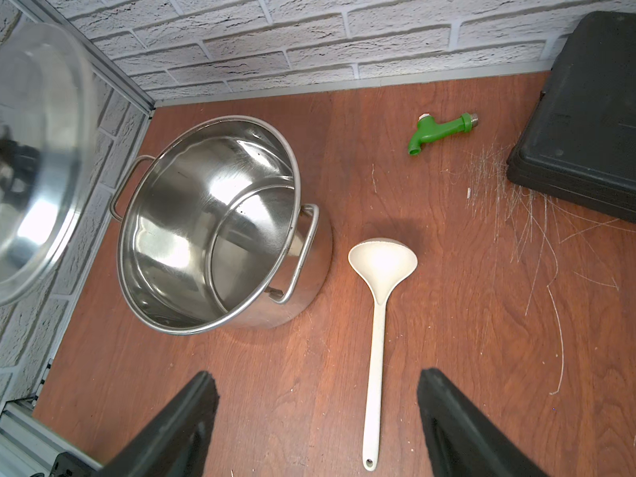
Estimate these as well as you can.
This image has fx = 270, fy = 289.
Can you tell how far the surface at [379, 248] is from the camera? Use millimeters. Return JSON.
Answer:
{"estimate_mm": 368}
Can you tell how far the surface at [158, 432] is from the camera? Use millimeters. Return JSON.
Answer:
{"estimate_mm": 69}
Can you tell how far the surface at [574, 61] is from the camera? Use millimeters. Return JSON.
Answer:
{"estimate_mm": 343}
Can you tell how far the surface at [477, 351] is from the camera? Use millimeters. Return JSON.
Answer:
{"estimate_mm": 339}
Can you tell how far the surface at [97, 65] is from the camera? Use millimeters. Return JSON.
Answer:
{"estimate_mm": 636}
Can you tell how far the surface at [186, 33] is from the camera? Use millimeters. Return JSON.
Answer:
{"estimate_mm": 545}
